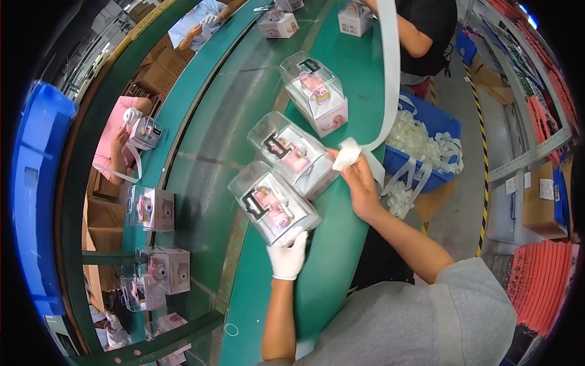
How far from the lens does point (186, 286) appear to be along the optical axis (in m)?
0.493

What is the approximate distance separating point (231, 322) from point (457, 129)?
4.637 ft

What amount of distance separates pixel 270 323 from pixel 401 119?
1.197 meters

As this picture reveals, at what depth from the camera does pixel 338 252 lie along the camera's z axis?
1.396 feet

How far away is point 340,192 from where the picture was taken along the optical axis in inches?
17.69

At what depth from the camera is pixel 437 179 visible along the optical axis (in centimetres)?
78.7

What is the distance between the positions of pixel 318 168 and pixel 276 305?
0.320 meters

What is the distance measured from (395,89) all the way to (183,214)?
73.3 cm

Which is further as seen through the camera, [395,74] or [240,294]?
[240,294]

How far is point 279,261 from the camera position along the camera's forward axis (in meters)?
0.390

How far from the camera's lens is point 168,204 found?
1.863ft

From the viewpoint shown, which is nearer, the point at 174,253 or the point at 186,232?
the point at 174,253

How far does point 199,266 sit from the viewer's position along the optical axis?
52.2 cm

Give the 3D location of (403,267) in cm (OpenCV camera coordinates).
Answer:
(30.0, 22.2, 44.7)

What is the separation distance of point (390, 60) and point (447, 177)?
776mm

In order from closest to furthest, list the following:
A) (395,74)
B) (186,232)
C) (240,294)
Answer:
1. (395,74)
2. (240,294)
3. (186,232)

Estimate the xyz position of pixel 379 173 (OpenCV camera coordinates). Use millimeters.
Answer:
(193, -41, 422)

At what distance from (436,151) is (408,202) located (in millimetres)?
372

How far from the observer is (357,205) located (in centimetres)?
33.2

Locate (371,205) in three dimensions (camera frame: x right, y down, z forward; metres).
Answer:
(0.133, 0.028, 0.328)

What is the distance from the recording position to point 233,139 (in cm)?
57.8

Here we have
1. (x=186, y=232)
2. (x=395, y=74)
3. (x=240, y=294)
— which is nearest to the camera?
(x=395, y=74)

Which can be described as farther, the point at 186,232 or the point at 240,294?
the point at 186,232
